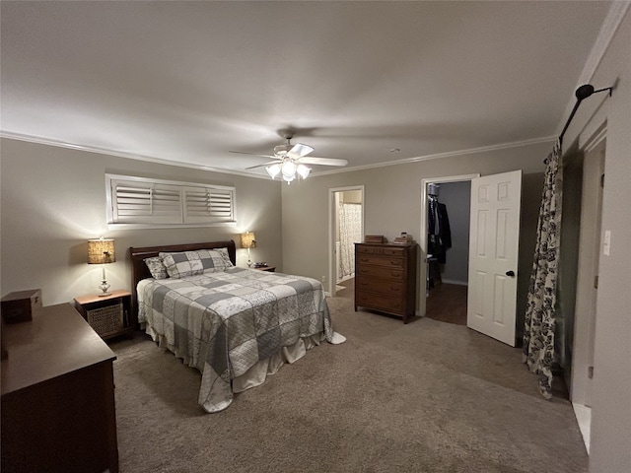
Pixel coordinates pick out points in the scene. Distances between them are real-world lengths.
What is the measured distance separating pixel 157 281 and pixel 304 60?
312 centimetres

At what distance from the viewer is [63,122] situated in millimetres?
2516

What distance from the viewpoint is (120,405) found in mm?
2074

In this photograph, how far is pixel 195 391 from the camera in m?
2.26

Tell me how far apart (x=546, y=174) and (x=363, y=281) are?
2549mm

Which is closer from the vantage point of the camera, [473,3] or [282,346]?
[473,3]

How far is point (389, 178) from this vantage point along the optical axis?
4.29 meters

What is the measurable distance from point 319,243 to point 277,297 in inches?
103

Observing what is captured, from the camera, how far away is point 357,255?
13.8 ft

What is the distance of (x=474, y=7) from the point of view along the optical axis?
46.8 inches

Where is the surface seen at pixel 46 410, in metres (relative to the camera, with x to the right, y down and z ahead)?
(-1.23, 0.80, 1.20)

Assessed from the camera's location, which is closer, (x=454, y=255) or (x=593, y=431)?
(x=593, y=431)

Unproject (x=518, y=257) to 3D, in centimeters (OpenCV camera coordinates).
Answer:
(230, 24, 297)

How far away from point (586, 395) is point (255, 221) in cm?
485

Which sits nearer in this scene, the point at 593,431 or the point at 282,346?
the point at 593,431

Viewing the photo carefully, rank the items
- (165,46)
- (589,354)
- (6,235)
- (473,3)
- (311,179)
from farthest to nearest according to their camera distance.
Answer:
(311,179), (6,235), (589,354), (165,46), (473,3)

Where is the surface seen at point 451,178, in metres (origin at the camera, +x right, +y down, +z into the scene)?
(1.92, -0.82, 3.71)

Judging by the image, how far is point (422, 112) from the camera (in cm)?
233

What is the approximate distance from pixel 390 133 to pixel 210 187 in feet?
10.2

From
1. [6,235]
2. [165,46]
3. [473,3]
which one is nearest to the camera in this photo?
[473,3]

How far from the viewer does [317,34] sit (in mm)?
1358

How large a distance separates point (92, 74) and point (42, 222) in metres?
2.25

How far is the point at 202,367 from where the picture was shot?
7.57 feet
